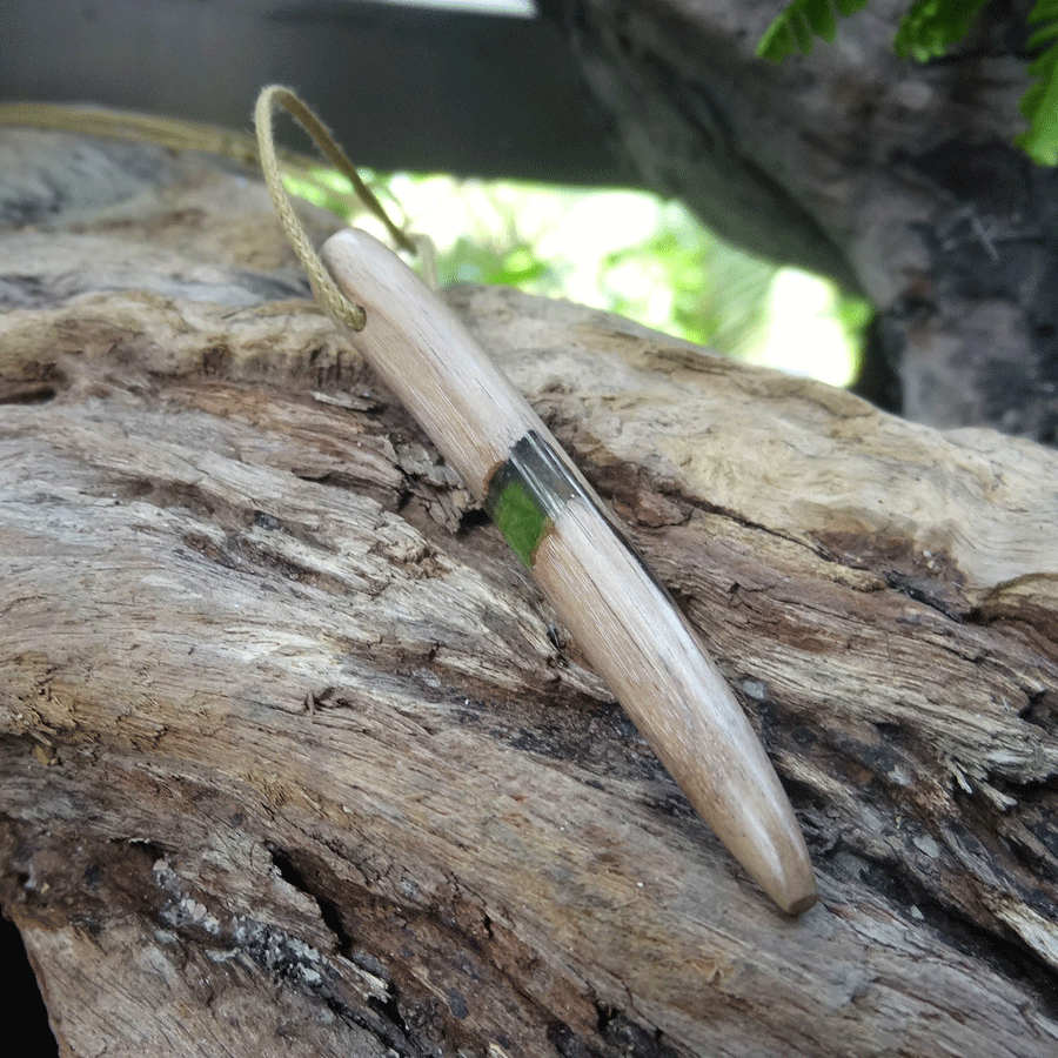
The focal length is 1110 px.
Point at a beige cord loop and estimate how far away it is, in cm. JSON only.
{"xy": [287, 209], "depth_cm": 10.0}
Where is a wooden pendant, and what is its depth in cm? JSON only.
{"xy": [576, 558], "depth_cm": 8.8}
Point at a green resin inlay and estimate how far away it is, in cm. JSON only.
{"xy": [529, 493], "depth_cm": 9.1}
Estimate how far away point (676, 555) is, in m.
0.095
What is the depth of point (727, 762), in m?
0.082
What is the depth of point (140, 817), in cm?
9.1
